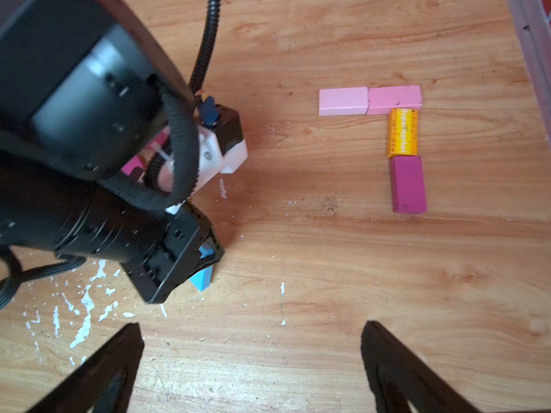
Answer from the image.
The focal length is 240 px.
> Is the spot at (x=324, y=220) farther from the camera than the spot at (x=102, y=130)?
yes
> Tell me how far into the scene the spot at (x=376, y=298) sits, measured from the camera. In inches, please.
The distance from the camera to the spot at (x=376, y=298) is 11in.
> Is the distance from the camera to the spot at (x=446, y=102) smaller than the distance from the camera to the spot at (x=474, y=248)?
no
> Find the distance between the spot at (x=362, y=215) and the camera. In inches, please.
Along the camera's viewing axis, the spot at (x=362, y=215) is 12in out.
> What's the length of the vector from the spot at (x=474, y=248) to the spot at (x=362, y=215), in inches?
The spot at (x=474, y=248) and the spot at (x=362, y=215) are 4in apart.
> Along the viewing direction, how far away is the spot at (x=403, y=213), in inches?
The range from the camera to the spot at (x=403, y=213) is 11in.
